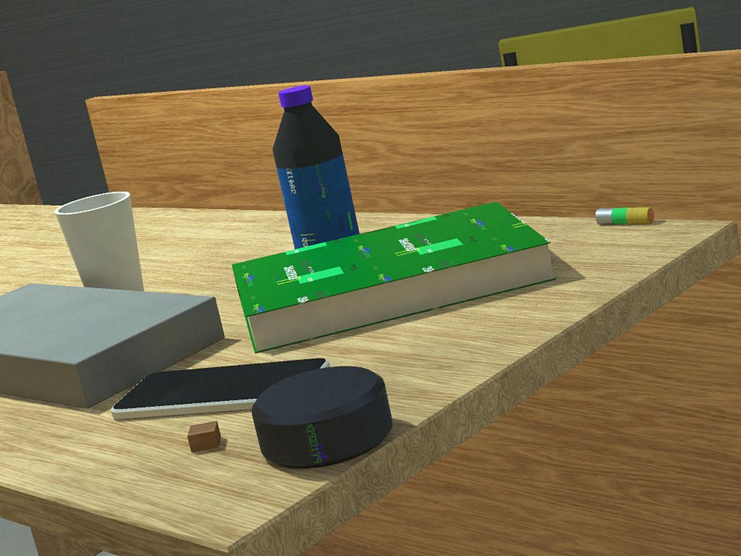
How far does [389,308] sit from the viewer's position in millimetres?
1048

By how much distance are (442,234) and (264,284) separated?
16.0 centimetres

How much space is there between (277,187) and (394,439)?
103.0 cm

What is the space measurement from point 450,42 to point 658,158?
199.4 centimetres

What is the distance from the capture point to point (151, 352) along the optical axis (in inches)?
40.72

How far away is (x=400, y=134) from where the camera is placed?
1633mm

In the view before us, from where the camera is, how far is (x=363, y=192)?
5.614 feet

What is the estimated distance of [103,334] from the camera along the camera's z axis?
3.409 feet

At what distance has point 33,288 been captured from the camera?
122.9 centimetres

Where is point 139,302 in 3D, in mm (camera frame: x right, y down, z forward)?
(-192, 20, 1110)

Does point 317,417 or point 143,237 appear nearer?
point 317,417

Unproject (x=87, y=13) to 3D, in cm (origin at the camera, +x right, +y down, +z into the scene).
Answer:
(-75.3, -70.3, 354.4)

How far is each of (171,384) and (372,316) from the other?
0.168 m

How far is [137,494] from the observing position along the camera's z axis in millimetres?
823

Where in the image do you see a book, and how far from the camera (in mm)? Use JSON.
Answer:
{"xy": [388, 274], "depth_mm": 1058}

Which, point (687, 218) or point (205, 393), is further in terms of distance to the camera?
point (687, 218)

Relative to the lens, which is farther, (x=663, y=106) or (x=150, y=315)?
(x=663, y=106)

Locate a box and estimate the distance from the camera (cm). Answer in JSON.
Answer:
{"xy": [96, 339], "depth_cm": 102.9}

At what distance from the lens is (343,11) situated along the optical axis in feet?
11.078
